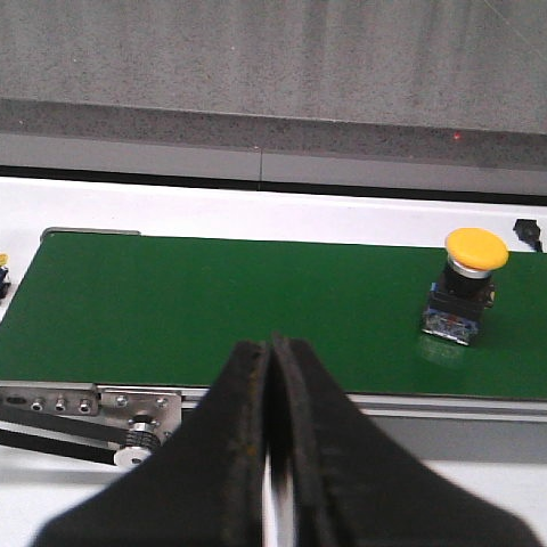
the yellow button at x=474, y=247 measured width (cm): 3.7
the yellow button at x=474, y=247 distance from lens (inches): 14.1
